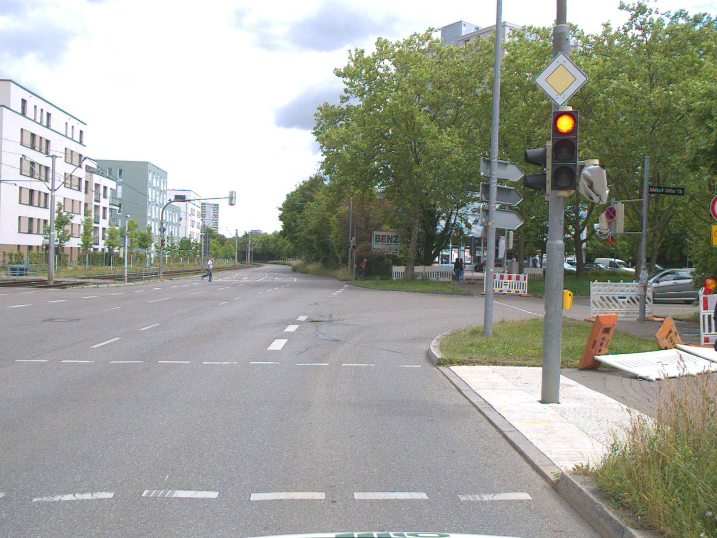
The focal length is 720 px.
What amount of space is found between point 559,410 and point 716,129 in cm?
1114

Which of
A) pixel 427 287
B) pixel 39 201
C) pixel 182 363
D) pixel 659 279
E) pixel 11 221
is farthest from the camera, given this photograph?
pixel 39 201

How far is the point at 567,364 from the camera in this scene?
11.0 meters

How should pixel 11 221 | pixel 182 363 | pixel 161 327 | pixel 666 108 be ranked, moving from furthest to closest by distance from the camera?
1. pixel 11 221
2. pixel 666 108
3. pixel 161 327
4. pixel 182 363

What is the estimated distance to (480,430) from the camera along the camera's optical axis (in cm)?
681

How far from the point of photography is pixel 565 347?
12.5 meters

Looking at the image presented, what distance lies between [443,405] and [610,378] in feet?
10.5

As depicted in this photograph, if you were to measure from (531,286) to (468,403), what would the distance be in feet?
102

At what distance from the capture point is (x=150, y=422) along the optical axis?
272 inches

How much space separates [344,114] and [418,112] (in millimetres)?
5028

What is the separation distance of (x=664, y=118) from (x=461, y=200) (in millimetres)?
15274

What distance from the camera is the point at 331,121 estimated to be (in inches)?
1720

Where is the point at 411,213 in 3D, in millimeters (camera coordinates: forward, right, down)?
(54222, 3959, -3989)

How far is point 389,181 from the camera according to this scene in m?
51.0

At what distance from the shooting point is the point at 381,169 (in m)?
44.7

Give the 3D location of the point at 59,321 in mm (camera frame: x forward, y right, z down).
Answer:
(17770, -7350, 1226)

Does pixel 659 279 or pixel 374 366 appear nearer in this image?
pixel 374 366

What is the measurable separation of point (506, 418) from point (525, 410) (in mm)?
449

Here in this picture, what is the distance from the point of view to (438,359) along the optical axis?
11121 mm

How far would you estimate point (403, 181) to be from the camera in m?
45.1

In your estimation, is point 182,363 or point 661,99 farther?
point 661,99

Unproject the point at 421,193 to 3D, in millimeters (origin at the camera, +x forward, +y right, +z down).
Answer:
(47015, 4121, -4667)

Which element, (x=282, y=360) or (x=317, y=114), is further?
(x=317, y=114)
